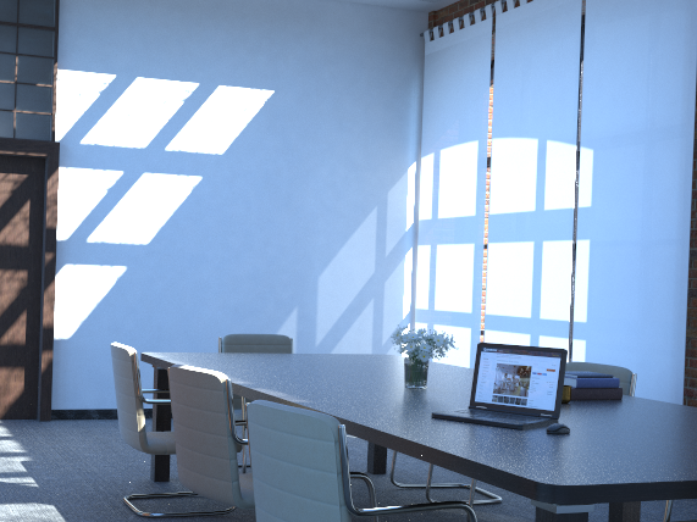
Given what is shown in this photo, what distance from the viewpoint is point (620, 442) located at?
12.1ft

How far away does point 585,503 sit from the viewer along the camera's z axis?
284 cm

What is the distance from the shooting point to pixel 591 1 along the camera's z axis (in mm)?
8373

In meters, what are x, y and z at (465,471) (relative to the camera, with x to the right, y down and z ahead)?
(0.34, 0.62, 3.18)

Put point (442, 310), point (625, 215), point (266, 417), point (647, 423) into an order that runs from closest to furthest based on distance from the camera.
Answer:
point (266, 417)
point (647, 423)
point (625, 215)
point (442, 310)

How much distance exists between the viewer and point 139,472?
704 cm

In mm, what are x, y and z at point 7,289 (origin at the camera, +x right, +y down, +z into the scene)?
(-2961, 248, 9229)

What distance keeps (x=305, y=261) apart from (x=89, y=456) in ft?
11.2

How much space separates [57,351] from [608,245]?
472cm

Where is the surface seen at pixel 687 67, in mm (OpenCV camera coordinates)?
(2242, -1279, 7395)

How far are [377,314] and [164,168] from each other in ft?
8.35

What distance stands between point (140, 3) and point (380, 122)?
257 centimetres

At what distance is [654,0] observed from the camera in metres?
7.73

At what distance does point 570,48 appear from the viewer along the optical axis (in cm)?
858

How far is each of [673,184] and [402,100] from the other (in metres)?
3.83

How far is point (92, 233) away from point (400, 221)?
10.1ft

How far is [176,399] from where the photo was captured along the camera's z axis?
4.75 m

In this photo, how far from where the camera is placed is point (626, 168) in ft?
26.0

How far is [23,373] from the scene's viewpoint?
9.27 metres

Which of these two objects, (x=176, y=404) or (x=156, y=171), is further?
(x=156, y=171)

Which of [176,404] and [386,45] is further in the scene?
[386,45]

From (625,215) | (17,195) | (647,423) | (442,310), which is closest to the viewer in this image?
(647,423)

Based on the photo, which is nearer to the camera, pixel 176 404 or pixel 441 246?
pixel 176 404
